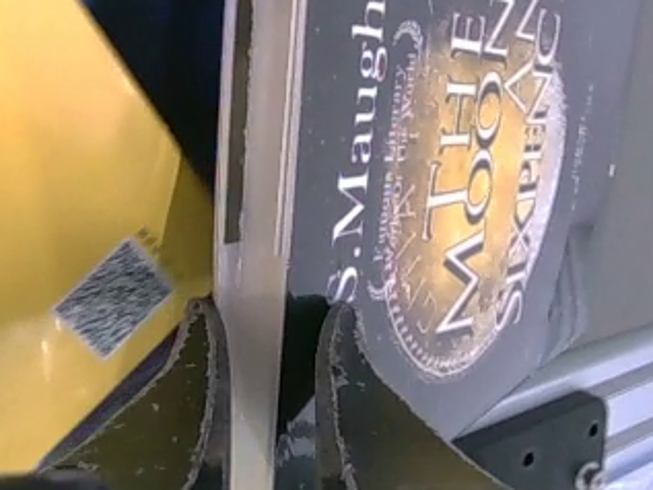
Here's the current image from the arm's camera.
Prompt: Say which is more distant from the camera: the spot at pixel (602,416) or the spot at pixel (369,124).
Options: the spot at pixel (602,416) | the spot at pixel (369,124)
Response: the spot at pixel (602,416)

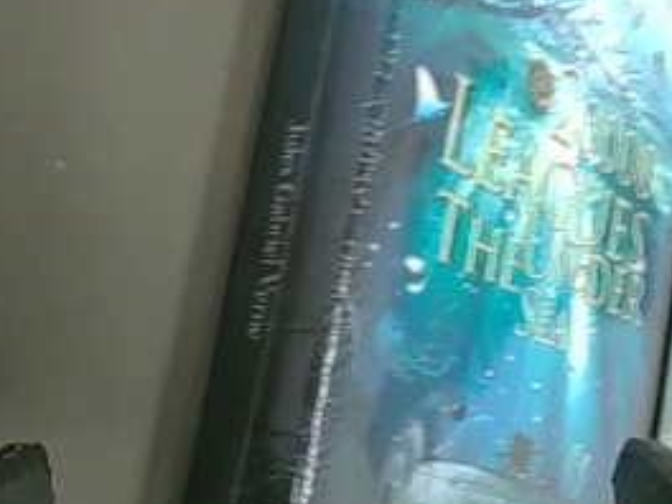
Prompt: Say which is more distant from the camera: the spot at pixel (131,176) or the spot at pixel (658,459).
Options: the spot at pixel (658,459) | the spot at pixel (131,176)
Response: the spot at pixel (131,176)

